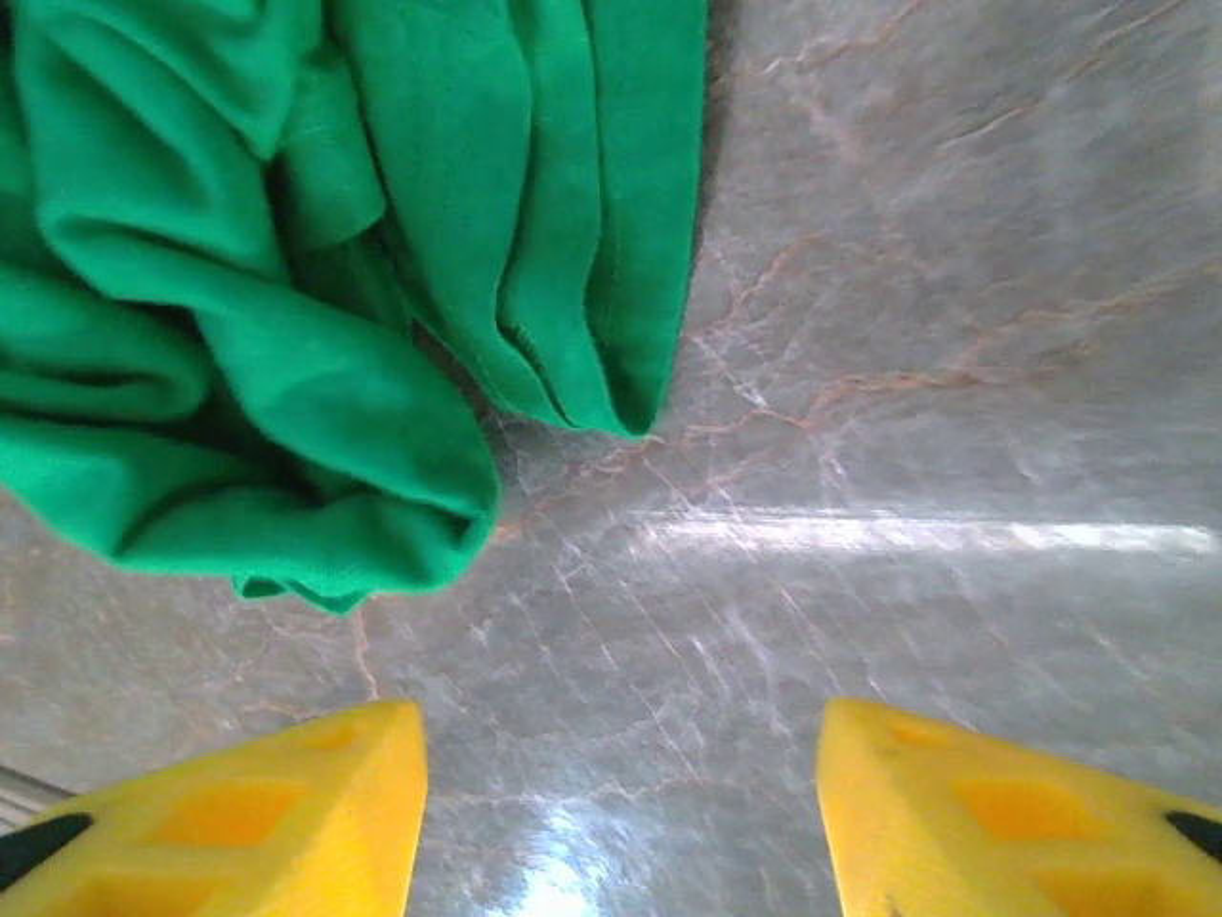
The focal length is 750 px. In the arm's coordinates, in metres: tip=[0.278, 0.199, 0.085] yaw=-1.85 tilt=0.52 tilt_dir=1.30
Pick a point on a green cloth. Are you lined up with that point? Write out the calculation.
Green cloth: pixel (252, 190)
Where the gripper would land: (792, 499)
Error right in the picture ≈ -0.079 m
Error up in the picture ≈ 0.058 m
Picture right, in the arm's axes = (cos(yaw), sin(yaw)) = (cos(-1.85), sin(-1.85)) = (-0.276, -0.961)
Picture up, in the arm's axes = (-sin(yaw), cos(yaw)) = (0.961, -0.276)
Move = error right × picture right + error up × picture up = -0.079 × (-0.276, -0.961) + 0.058 × (0.961, -0.276) = (0.078, 0.060) m
Target = tip + move = (0.278, 0.199) + (0.078, 0.060) = (0.356, 0.259) m
Distance to move = √(0.078² + 0.060²) = 0.098 m
Lined up (within 0.02 m)? 0.098 ≥ 0.02, so no
